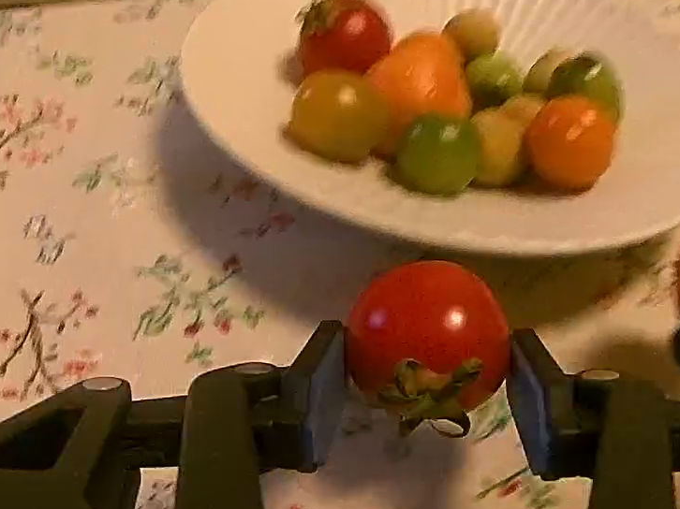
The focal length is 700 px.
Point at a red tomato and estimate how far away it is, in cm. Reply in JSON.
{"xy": [345, 32], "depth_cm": 25.2}
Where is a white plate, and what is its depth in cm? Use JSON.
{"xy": [668, 171], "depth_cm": 23.5}
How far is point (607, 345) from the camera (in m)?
0.207
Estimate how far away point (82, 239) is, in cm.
21.2
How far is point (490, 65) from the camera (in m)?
0.280
